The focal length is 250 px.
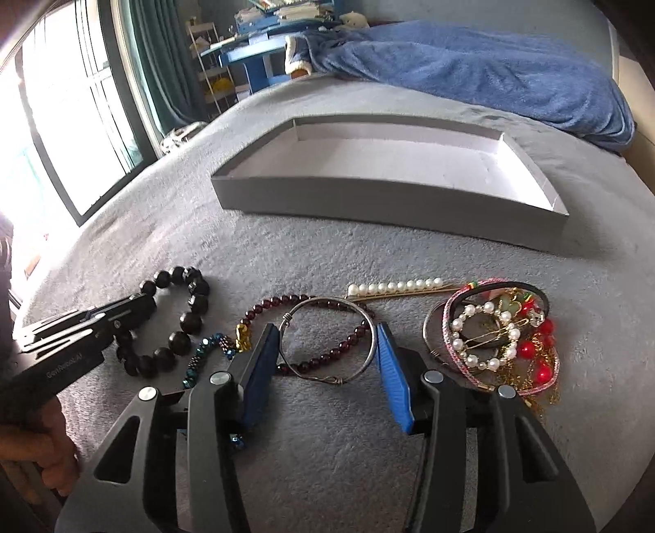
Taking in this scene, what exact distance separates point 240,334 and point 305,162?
0.212 meters

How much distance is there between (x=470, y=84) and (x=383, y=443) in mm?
923

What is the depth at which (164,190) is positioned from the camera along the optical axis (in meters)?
0.286

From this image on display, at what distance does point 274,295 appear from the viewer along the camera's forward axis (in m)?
0.150

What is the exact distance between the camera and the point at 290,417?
0.329 ft

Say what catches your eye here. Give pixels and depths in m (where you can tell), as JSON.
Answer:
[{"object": "empty grey box", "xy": [389, 201], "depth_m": 0.159}, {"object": "dark red bead bracelet", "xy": [328, 361]}, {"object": "thin silver bangle", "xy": [328, 340]}]

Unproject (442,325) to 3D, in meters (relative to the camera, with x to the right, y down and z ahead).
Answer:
(0.063, 0.030, 0.121)

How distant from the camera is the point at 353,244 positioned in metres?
0.170

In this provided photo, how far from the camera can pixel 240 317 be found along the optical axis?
14.2 centimetres

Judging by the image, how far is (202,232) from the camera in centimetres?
20.7

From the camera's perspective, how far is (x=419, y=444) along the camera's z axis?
0.083 m

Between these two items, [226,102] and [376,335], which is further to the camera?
[226,102]

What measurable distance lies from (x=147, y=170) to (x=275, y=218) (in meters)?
0.357

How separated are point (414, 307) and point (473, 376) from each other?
5.0cm

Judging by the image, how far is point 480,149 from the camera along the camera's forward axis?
0.824 feet

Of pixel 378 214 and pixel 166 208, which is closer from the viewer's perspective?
pixel 378 214

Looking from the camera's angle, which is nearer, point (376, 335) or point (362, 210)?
point (376, 335)

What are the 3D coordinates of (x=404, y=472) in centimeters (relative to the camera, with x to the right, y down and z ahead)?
(3.3, 8.5, 7.5)
